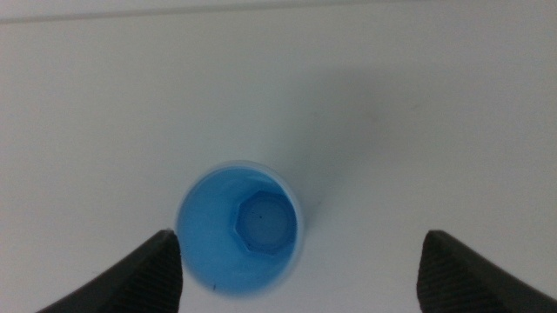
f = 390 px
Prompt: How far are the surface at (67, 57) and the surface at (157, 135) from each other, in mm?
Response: 111mm

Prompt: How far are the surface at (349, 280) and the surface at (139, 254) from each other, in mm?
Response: 198mm

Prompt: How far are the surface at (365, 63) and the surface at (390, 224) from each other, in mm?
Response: 117mm

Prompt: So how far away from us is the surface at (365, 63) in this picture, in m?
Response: 0.29m

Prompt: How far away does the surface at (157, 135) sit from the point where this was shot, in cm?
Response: 31cm

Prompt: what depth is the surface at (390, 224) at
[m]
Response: 0.27m

